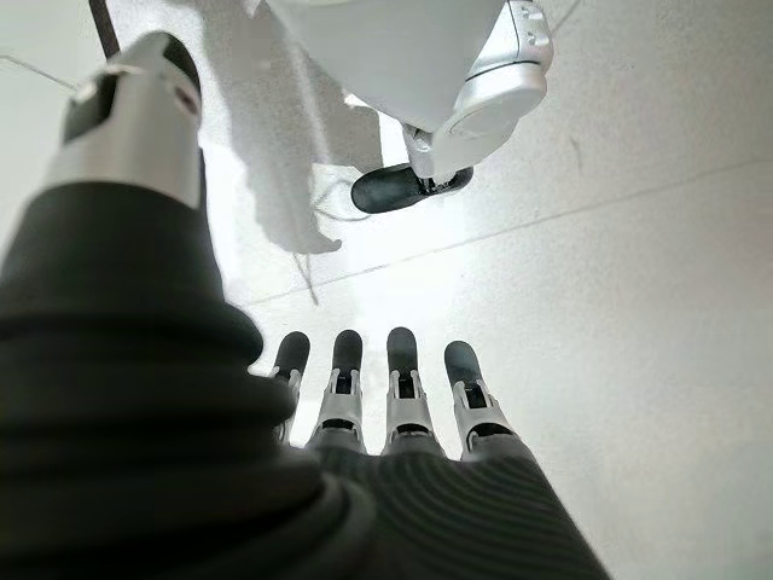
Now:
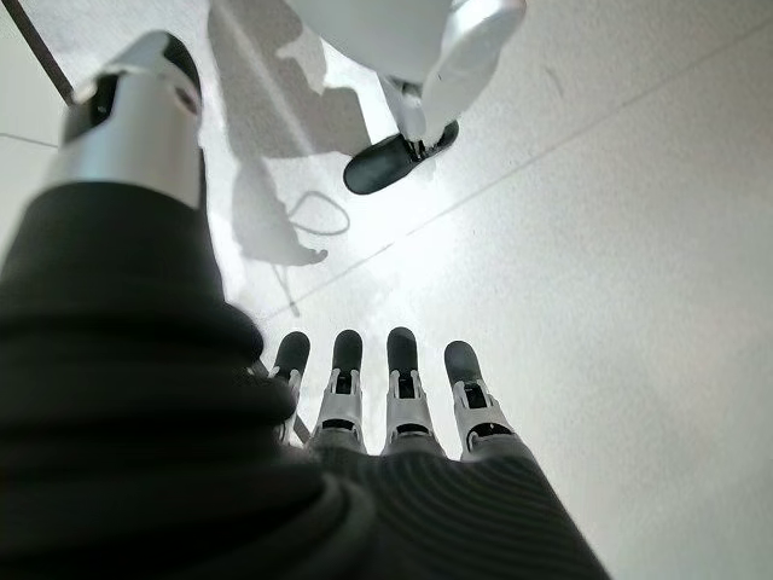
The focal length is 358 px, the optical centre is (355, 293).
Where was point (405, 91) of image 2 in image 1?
[417, 135]
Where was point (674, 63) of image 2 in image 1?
[697, 166]
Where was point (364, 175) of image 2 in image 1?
[370, 195]
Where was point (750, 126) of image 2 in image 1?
[757, 246]
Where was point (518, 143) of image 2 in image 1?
[527, 203]
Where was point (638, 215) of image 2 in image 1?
[624, 303]
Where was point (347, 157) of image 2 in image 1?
[359, 173]
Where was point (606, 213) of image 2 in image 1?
[595, 292]
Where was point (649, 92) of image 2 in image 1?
[665, 188]
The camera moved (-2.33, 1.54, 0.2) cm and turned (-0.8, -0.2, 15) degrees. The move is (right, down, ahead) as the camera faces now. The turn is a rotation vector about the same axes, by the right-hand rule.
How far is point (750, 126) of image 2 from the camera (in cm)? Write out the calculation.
In image 1: (757, 246)
Lens distortion: too large to triangulate
Depth by eye: about 44.5 cm
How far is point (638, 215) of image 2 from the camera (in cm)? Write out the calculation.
In image 1: (624, 303)
Lens distortion: small
With the camera's turn undone = (624, 303) rotated by (0.8, 0.2, -15) degrees = (619, 228)
Parallax in x = 619 - 638 = -19 px
Pixels from centre = 619 - 355 = 264 px
Depth = (focal length * move right - pixels from centre * move ahead) / parallax = (358 * (-2.33) - 264 * 0.2) / (-19) = (-834.14 - 52.8) / (-19) = -886.94 / (-19) = 46.7 cm
